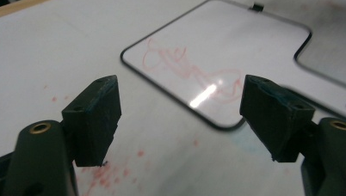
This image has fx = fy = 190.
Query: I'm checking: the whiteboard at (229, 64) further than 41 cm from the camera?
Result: no
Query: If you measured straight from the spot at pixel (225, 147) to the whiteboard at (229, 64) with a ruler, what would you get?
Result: The spot at pixel (225, 147) and the whiteboard at (229, 64) are 9.7 cm apart.
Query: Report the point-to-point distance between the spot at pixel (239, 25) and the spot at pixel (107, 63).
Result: In the real scene, the spot at pixel (239, 25) and the spot at pixel (107, 63) are separated by 18.2 cm, point to point.
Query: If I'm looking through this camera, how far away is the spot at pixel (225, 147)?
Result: The camera sees the spot at pixel (225, 147) at a depth of 15.1 cm.
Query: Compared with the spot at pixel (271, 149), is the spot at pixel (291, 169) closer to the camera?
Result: no
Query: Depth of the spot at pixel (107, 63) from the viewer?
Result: The estimated depth of the spot at pixel (107, 63) from the camera is 22.0 cm.
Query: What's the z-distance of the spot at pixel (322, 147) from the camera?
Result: From where the picture was taken, the spot at pixel (322, 147) is about 6.4 cm away.
